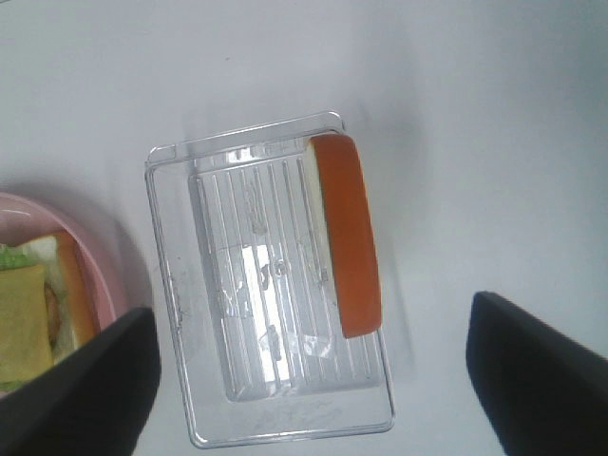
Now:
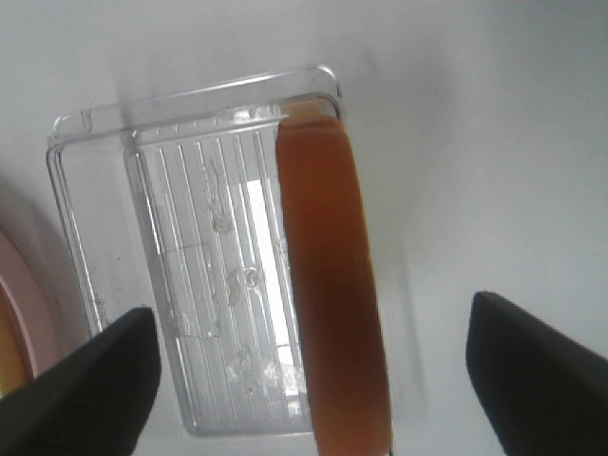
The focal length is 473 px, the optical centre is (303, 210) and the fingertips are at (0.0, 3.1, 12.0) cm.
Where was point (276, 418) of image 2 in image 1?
[299, 381]
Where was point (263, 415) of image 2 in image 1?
[288, 379]
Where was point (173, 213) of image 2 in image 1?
[222, 221]
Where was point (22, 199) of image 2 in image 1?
[106, 216]
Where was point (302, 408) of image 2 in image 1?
[319, 370]
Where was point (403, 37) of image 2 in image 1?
[387, 93]
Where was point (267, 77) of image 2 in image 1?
[293, 120]
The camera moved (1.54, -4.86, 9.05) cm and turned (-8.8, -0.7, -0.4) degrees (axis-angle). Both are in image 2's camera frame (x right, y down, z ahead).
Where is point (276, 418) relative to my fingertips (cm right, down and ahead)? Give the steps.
Same point in image 1: (299, 381)
Lens distortion: small
Corrected for the turn = (299, 381) rotated by (8.8, 0.7, 0.4) degrees = (304, 303)
Parallax in y = 303 - 418 = -115 px
Pixels from centre = 303 - 210 = 93 px
Depth = (focal length * move down - pixels from centre * move ahead) / parallax = (473 * (-4.86) - 93 * 9.05) / (-115) = (-2298.78 - 841.65) / (-115) = -3140.43 / (-115) = 27.3 cm
Right of the camera = (x - centre x) * depth / focal length = (276 - 303) * 27.3 / 473 = -1.6 cm
Down from the camera = (y - centre y) * depth / focal length = (418 - 210) * 27.3 / 473 = 12.0 cm
Offset = (right, down, depth) - fingertips = (-1.6, 12.0, 27.3) - (0.0, 3.1, 12.0) = (-1.6, 8.9, 15.3) cm
Is that point where the fingertips would close? no
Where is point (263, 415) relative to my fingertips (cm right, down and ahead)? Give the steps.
Same point in image 1: (288, 379)
Lens distortion: small
Corrected for the turn = (288, 379) rotated by (8.8, 0.7, 0.4) degrees = (293, 301)
Parallax in y = 301 - 415 = -114 px
Pixels from centre = 301 - 210 = 91 px
Depth = (focal length * move down - pixels from centre * move ahead) / parallax = (473 * (-4.86) - 91 * 9.05) / (-114) = (-2298.78 - 823.55) / (-114) = -3122.33 / (-114) = 27.4 cm
Right of the camera ≈ -2.3 cm
Down from the camera ≈ 11.7 cm
Offset = (right, down, depth) - fingertips = (-2.3, 11.7, 27.4) - (0.0, 3.1, 12.0) = (-2.3, 8.6, 15.4) cm
Is that point where the fingertips would close? no
